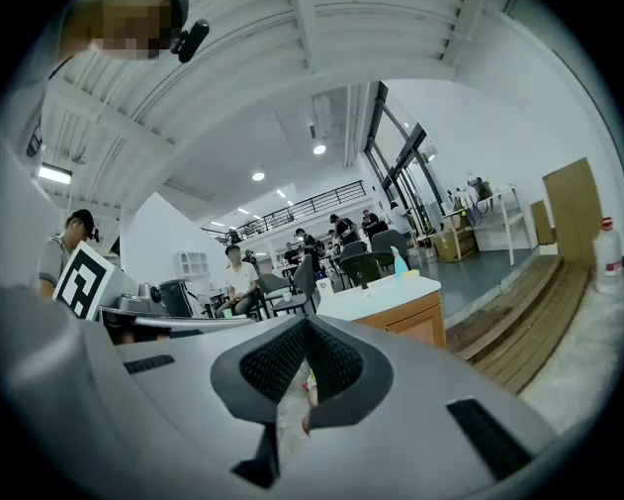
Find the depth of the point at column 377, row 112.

Roughly 3.32m.

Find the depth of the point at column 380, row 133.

Roughly 3.89m.

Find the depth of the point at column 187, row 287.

Roughly 2.04m.

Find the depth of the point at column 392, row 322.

Roughly 0.58m.

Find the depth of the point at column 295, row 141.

Roughly 4.88m.

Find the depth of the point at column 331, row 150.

Roughly 5.72m.

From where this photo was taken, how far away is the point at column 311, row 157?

5.88m.

